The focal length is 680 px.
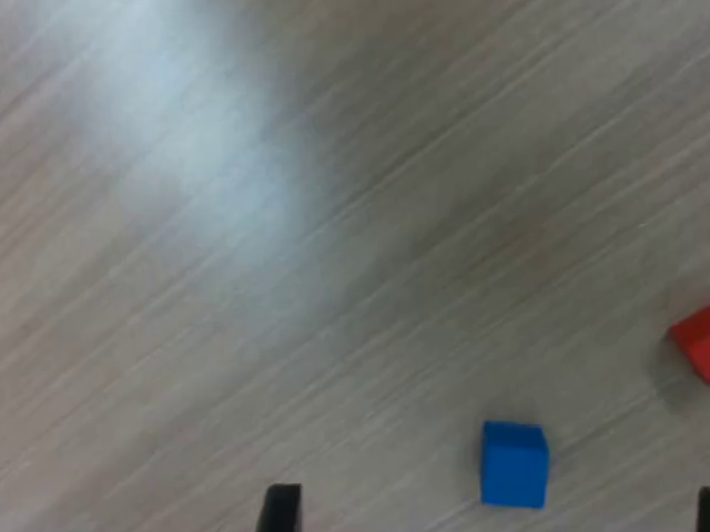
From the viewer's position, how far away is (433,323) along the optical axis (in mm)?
300

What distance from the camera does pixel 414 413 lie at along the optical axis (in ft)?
1.01

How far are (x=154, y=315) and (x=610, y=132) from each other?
215mm

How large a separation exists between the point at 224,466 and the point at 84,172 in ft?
0.50

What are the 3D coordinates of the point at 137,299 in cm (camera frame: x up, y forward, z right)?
(-1.5, 31.7, -10.1)

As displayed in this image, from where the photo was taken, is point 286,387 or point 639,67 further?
point 286,387

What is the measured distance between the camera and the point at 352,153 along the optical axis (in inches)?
11.53

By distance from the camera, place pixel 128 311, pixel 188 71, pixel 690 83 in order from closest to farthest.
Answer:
pixel 690 83
pixel 188 71
pixel 128 311

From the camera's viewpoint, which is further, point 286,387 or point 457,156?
point 286,387

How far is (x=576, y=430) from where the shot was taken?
0.980ft

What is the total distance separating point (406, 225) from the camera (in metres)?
0.29

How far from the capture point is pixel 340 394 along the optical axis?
1.021 feet

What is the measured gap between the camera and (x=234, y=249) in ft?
1.01

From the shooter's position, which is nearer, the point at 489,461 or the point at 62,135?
the point at 489,461

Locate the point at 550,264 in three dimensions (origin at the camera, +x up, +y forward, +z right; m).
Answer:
(0.002, 0.289, 0.084)

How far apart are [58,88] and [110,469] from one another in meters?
0.18

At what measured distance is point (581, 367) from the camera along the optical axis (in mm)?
294

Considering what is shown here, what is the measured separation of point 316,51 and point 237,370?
5.81 inches

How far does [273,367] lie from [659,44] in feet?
0.69

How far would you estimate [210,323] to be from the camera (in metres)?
0.31

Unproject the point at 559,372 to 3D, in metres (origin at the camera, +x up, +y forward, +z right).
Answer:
(-0.046, 0.296, 0.089)

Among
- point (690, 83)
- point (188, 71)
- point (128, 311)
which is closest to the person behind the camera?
point (690, 83)

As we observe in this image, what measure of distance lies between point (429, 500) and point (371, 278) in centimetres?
10.6
